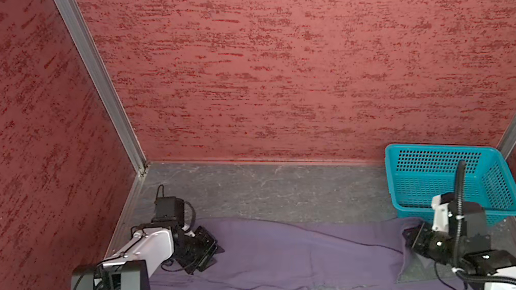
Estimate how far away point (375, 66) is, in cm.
98.6
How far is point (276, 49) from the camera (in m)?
0.949
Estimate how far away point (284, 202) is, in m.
1.139
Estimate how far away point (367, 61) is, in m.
0.979
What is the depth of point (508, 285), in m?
0.563
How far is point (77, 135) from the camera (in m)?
0.935
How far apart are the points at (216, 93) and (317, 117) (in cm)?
30.3
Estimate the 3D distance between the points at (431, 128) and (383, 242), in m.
0.406
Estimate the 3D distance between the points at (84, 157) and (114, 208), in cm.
21.4
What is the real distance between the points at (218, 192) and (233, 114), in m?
0.246
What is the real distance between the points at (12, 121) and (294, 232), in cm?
68.2
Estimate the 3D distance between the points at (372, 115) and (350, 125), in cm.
7.2
